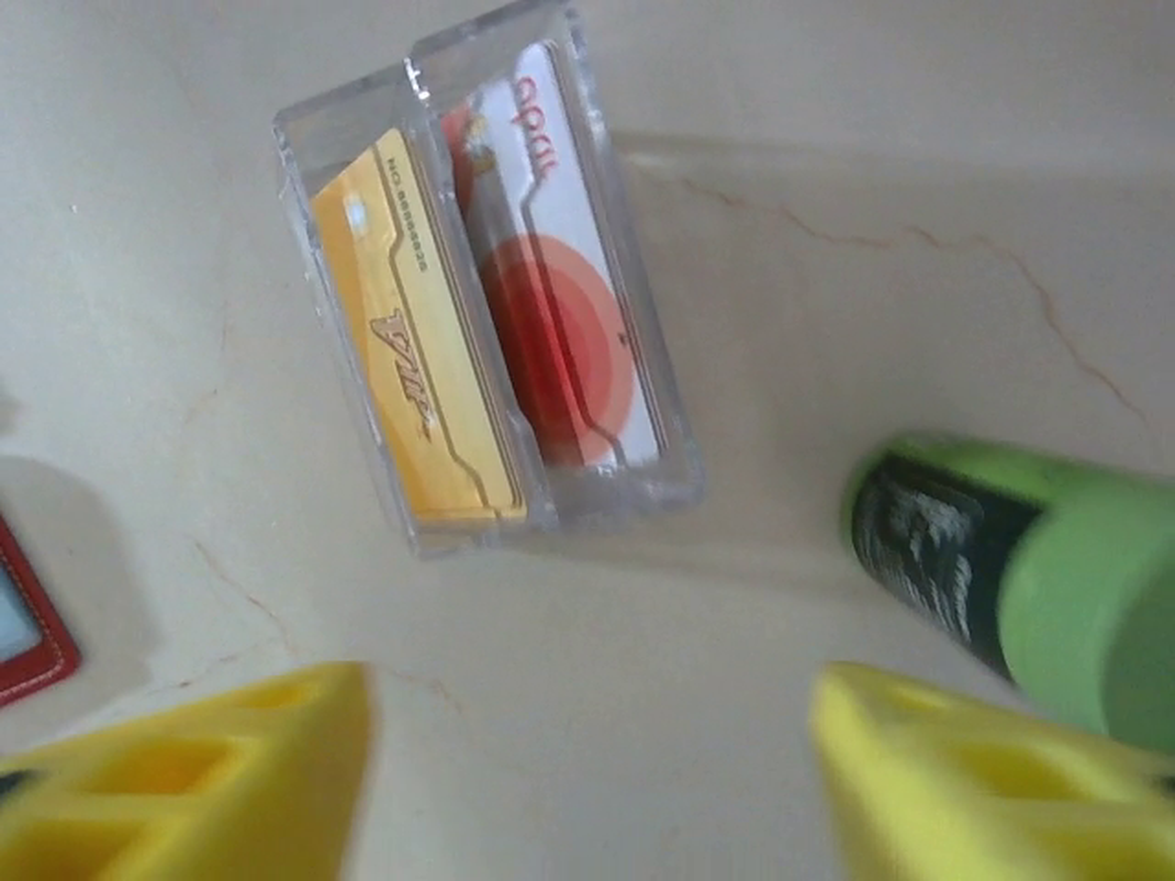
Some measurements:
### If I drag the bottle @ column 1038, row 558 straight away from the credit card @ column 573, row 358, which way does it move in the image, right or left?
right

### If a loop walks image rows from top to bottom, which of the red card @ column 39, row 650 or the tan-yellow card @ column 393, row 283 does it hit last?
the red card

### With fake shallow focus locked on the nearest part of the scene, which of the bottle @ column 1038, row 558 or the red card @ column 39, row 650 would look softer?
the red card

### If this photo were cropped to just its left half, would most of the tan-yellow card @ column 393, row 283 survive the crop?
yes

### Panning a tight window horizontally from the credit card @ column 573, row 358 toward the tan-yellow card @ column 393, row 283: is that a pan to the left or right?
left

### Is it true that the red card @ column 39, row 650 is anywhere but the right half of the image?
yes

